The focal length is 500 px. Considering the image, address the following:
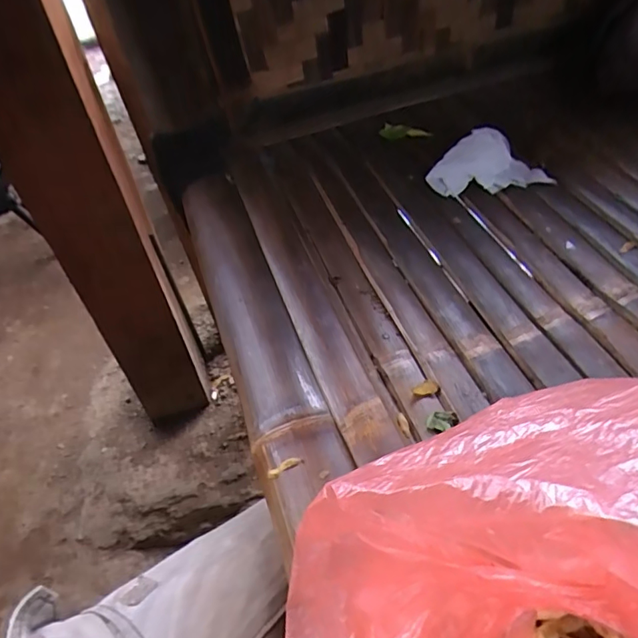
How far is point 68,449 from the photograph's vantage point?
37.91 inches

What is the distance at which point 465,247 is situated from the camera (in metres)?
0.438

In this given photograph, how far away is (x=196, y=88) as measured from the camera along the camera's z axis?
2.006ft

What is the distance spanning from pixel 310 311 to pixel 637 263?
0.259 meters

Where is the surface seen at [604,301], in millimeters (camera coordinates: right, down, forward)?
(214, -13, 377)

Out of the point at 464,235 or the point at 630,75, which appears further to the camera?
the point at 630,75

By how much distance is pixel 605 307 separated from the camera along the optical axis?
374mm

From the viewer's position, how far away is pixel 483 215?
466 millimetres

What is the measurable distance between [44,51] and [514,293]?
481mm

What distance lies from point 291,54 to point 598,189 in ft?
1.085

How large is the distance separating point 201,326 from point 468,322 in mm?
774

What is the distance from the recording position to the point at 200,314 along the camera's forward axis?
106.9 centimetres

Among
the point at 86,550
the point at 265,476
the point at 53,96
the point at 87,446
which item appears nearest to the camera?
the point at 265,476

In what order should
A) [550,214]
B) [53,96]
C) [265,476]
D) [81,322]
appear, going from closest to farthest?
[265,476], [550,214], [53,96], [81,322]

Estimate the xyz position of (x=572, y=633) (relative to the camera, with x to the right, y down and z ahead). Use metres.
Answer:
(0.102, 0.126, 0.202)

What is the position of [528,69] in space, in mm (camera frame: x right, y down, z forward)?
(269, -322, 649)

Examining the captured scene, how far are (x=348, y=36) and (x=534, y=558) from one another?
54.4cm

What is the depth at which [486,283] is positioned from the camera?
1.336 feet

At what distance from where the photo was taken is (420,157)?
0.520m

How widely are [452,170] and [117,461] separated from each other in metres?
0.770

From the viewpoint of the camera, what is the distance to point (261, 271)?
0.433 metres

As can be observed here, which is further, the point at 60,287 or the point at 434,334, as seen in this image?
the point at 60,287
